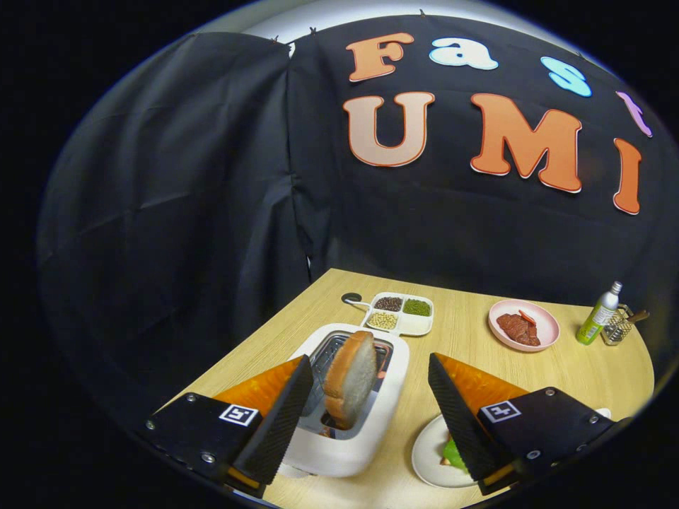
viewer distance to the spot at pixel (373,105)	64.5 centimeters.
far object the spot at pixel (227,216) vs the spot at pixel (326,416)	The spot at pixel (227,216).
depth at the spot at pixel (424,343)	42.8 centimeters.
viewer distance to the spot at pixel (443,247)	73.0 centimeters.
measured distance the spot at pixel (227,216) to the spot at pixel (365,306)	58.7 centimeters.
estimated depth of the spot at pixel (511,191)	51.9 centimeters.
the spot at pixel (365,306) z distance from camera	57.6 centimeters.
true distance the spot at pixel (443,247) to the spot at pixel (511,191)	32.0 centimeters.
